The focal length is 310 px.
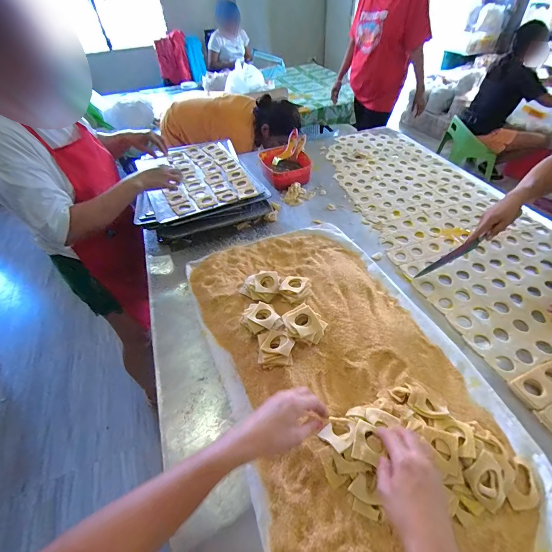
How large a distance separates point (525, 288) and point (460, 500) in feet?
1.777

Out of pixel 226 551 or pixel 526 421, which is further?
pixel 526 421

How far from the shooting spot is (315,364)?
604 millimetres

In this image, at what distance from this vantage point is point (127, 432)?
4.683 ft

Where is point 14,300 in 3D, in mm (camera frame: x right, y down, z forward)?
(-1786, 169, 2081)

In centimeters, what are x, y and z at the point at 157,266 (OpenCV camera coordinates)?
(-33.2, -2.8, 85.7)

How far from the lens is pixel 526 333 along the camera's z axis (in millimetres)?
663

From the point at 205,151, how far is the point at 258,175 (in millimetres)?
241

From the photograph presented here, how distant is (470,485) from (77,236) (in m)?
0.985

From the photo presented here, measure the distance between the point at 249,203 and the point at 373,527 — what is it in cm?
82.0

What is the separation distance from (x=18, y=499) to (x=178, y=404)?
1252 millimetres

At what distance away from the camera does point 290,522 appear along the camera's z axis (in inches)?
17.07

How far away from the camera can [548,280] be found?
0.768 metres

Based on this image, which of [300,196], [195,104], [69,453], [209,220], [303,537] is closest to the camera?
[303,537]

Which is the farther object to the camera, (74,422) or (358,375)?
(74,422)

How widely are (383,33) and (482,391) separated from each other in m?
2.119

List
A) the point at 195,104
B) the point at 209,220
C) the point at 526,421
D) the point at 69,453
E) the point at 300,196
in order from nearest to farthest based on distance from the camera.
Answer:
the point at 526,421
the point at 209,220
the point at 300,196
the point at 69,453
the point at 195,104

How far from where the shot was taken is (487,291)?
29.43 inches

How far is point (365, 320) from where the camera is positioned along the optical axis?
65.4cm

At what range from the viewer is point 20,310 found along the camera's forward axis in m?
2.045

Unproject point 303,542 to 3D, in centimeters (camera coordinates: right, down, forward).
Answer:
(3.7, 36.3, 41.6)

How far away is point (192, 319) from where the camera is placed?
72.1 cm

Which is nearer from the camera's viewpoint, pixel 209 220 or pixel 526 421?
pixel 526 421
